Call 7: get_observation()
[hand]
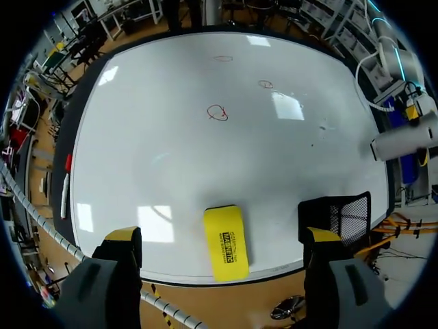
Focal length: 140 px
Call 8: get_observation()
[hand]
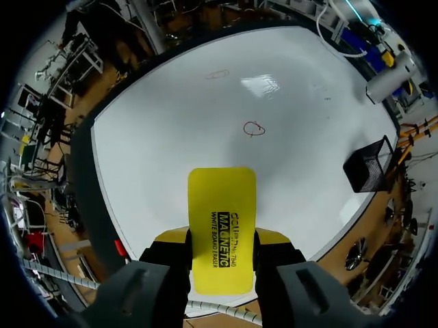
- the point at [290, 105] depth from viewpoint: 24.6 cm
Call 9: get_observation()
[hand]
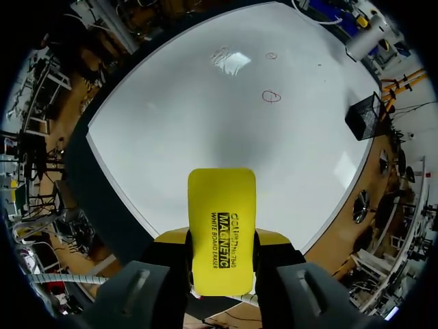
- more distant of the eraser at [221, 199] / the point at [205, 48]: the point at [205, 48]
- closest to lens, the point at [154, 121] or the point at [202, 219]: the point at [202, 219]
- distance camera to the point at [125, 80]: 25.1 cm
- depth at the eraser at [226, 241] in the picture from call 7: 16.8 cm
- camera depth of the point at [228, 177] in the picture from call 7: 20.9 cm
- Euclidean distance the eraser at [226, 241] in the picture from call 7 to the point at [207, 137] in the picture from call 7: 15.3 cm
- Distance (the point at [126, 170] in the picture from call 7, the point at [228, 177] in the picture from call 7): 17.1 cm
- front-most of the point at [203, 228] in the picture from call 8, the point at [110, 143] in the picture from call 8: the point at [203, 228] in the picture from call 8
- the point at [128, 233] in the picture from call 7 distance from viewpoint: 8.2 cm
